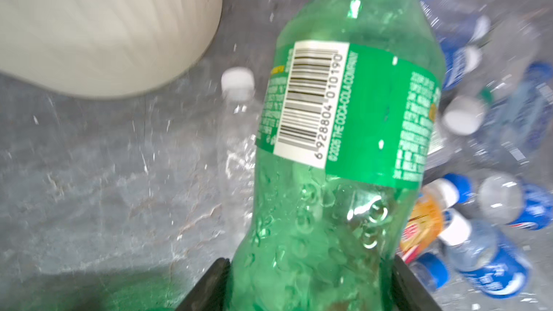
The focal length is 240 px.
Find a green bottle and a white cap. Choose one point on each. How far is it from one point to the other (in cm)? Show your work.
Green bottle: at (357, 76), depth: about 6.4 cm
White cap: at (454, 234), depth: about 25.8 cm
Gap in the image plane: about 18.3 cm
Depth gap = 25.8 - 6.4 = 19.4 cm
Straight-line distance = sqrt(gap in the image plane^2 + depth gap^2) = sqrt(18.3^2 + 19.4^2) = 26.7 cm
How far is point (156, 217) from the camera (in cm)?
22.9
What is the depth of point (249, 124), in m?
0.265
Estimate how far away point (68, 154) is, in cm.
22.0
